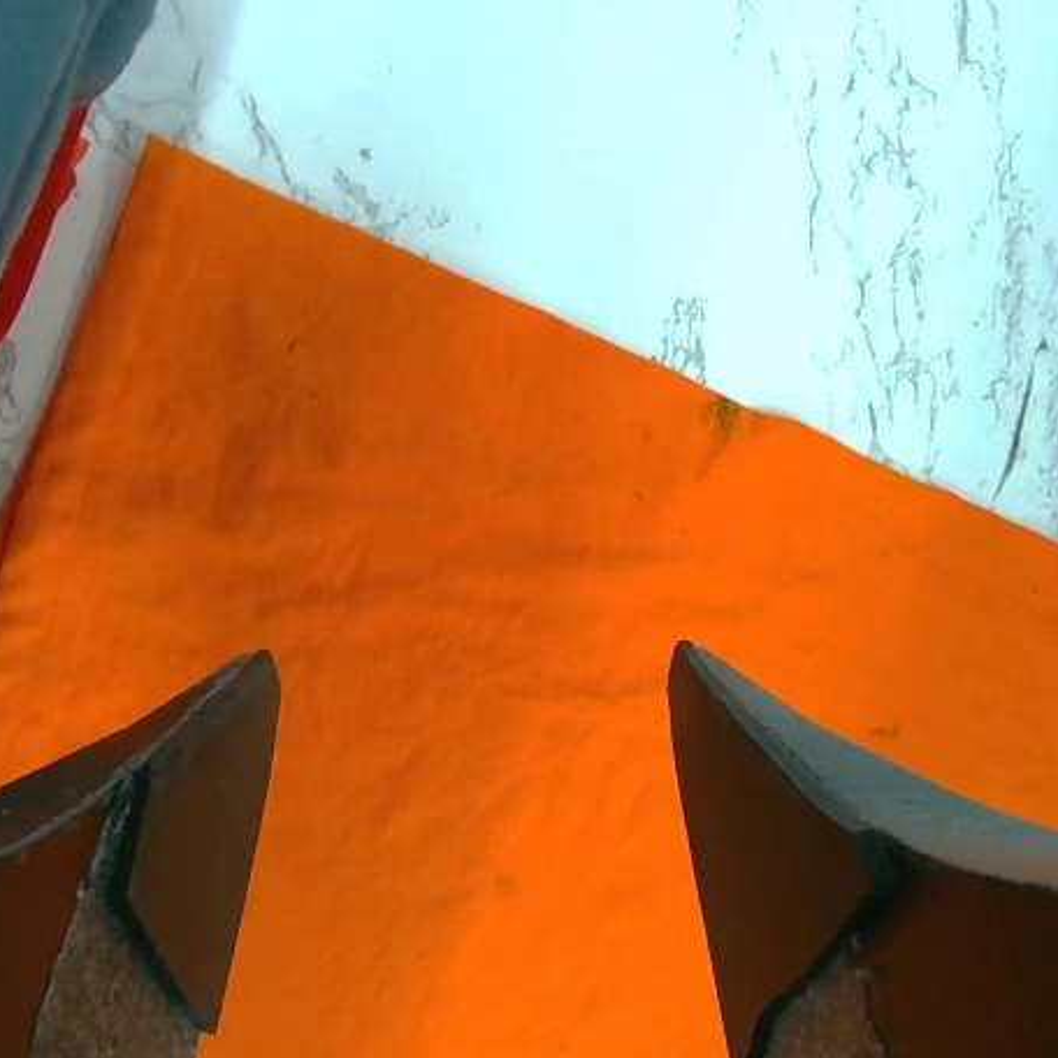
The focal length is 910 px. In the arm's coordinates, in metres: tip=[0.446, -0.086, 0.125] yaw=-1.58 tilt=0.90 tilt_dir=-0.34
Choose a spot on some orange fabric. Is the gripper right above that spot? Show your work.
Orange fabric: pixel (323, 453)
Spot straight below the gripper: (326, 612)
Error right in the picture ≈ 0.000 m
Error up in the picture ≈ 0.043 m
Picture right, in the arm's axes = (cos(yaw), sin(yaw)) = (cos(-1.58), sin(-1.58)) = (-0.009, -1.000)
Picture up, in the arm's axes = (-sin(yaw), cos(yaw)) = (1.000, -0.009)
Move = error right × picture right + error up × picture up = 0.000 × (-0.009, -1.000) + 0.043 × (1.000, -0.009) = (0.043, 0.000) m
Goal = tip + move = (0.446, -0.086) + (0.043, 0.000) = (0.489, -0.086) m
Length of the move = √(0.043² + 0.000²) = 0.043 m
Lined up (within 0.02 m)? 0.043 ≥ 0.02, so no
